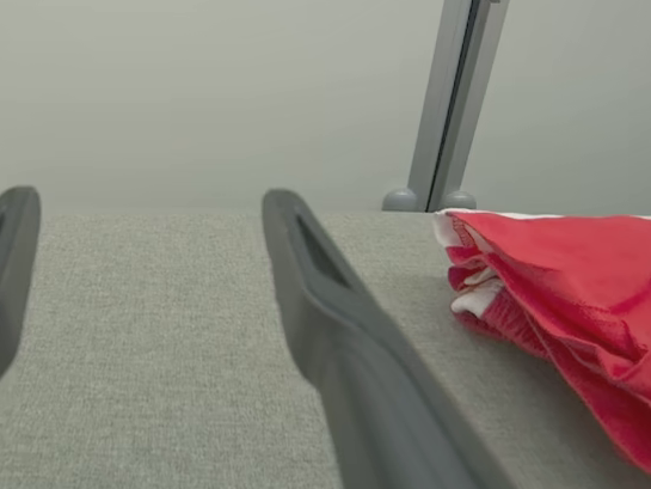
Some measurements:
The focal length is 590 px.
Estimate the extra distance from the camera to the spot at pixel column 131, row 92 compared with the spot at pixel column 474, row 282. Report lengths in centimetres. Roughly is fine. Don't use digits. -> thirty-five centimetres
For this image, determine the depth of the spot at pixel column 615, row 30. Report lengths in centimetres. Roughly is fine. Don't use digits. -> seventy-two centimetres
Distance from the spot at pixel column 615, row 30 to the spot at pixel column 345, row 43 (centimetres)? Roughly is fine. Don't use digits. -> thirty centimetres
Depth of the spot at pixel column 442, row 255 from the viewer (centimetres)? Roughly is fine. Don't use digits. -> forty-one centimetres
